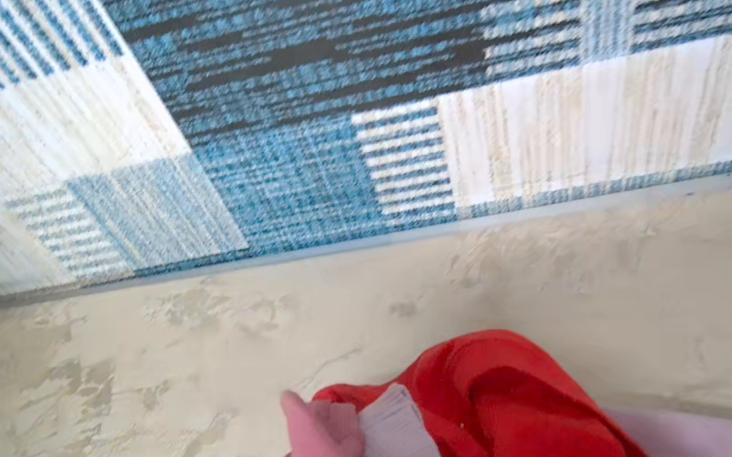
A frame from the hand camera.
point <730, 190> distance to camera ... 40.2 cm
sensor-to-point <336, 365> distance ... 40.4 cm
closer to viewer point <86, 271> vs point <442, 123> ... point <442, 123>
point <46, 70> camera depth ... 42.0 cm
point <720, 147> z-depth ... 42.2 cm
